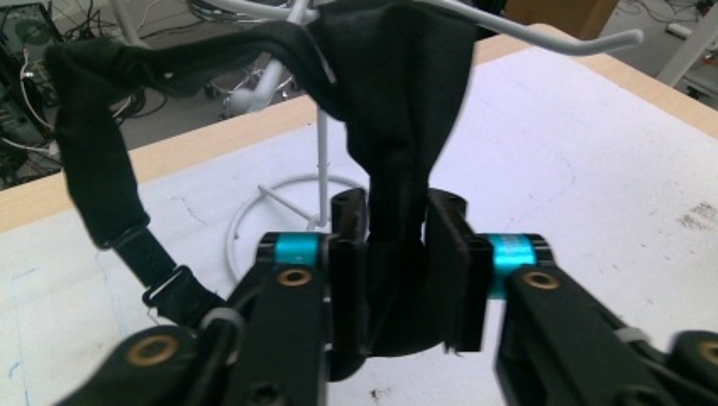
Give an estimate of the distance between the black cloth @ (398,127) and the black strap @ (92,170).

7.9 cm

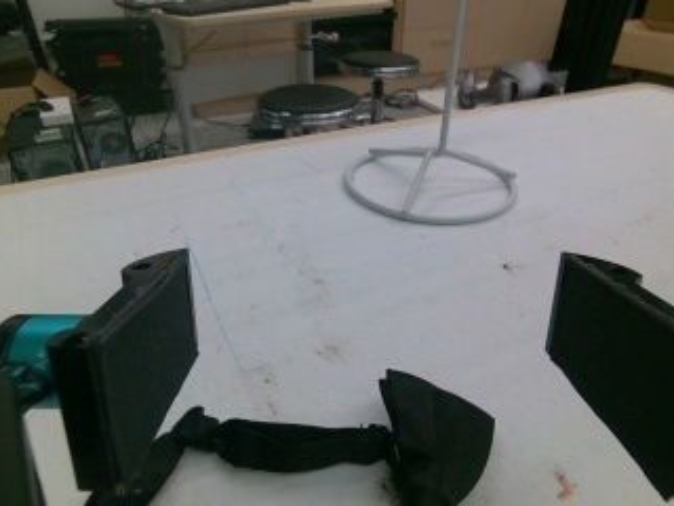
Give an estimate of the distance between the point at (449,317) and the black cloth @ (333,443).

10.3 cm

